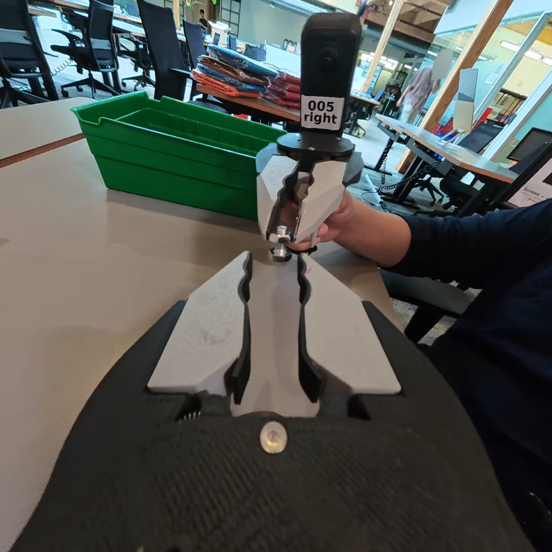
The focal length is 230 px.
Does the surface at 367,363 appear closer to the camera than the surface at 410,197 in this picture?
Yes.
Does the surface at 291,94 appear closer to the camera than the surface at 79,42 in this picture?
Yes.
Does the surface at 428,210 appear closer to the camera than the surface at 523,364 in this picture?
No.
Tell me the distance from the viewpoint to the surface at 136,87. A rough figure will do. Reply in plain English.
Seen from the camera, the surface at 136,87 lies at a depth of 3.8 m.
